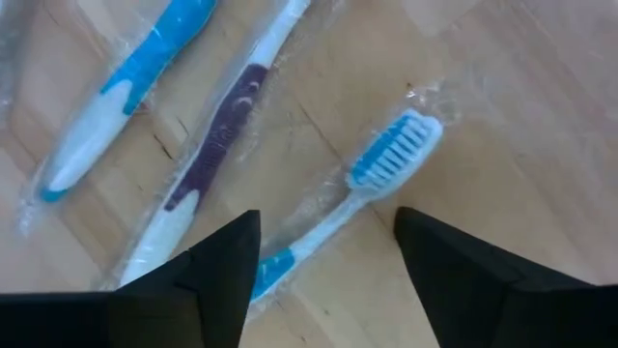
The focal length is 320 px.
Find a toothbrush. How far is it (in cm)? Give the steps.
Position in the image: (98, 126)
Opposite edges: (106, 82), (137, 106)
Span in pixels = sqrt((137 - 106)**2 + (106 - 82)**2) = 39 px
Actual span ~ 1.2 cm
Distance from the camera = focal length * actual span / span in pixels = 320 * 1.2 / 39 = 9.8 cm
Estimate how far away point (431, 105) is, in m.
0.087
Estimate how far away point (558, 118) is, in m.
0.082
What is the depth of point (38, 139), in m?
0.112
